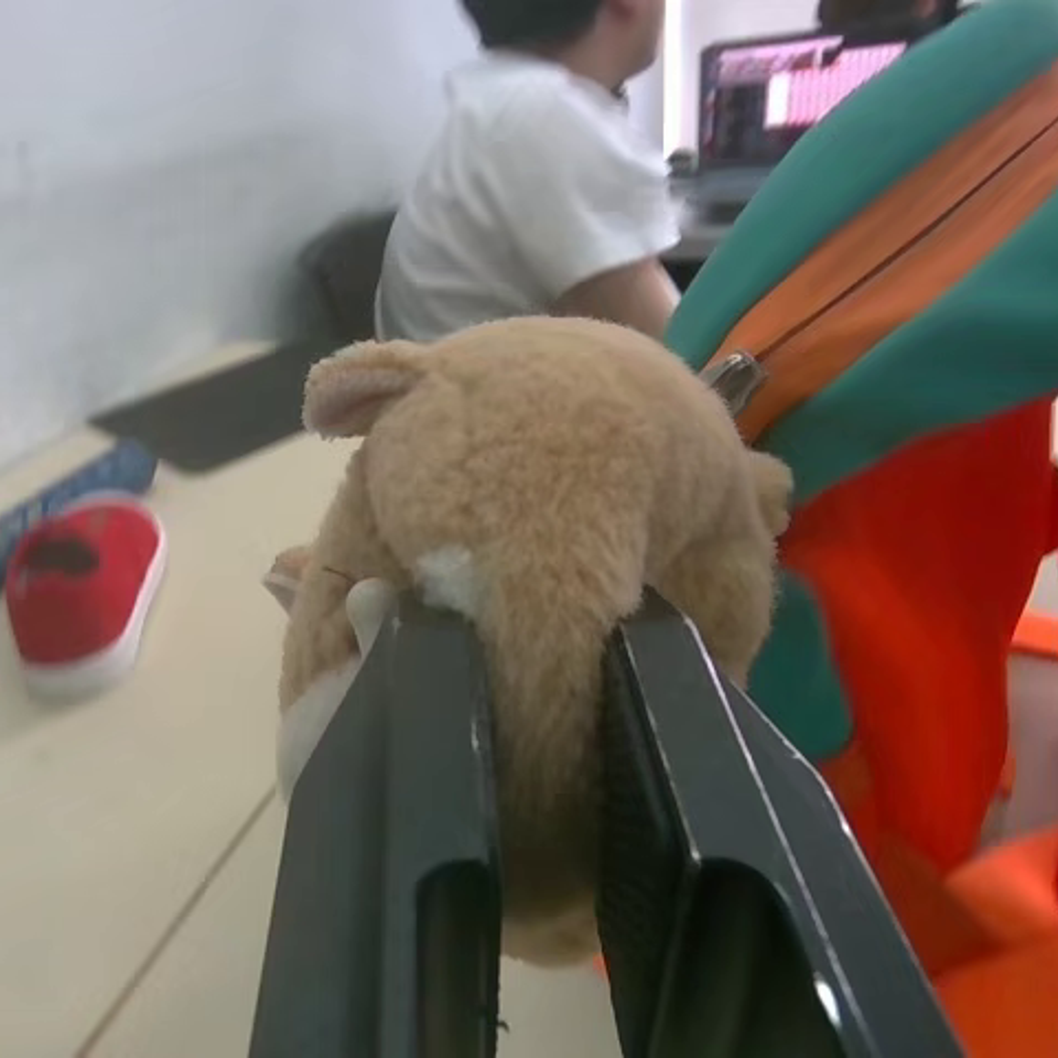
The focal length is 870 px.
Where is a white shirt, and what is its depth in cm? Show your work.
Location: (541, 192)
Edge pixels: (399, 211), (654, 151)
Apparent size = √((654 - 399)² + (211 - 151)²) = 262 px
Physical size ≈ 27.9 cm
Distance = focal length · physical size / apparent size = 870 · 27.9 / 262 = 92.6 cm
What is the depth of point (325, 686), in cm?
10.3
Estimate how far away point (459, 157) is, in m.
0.914
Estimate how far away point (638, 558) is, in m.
0.084
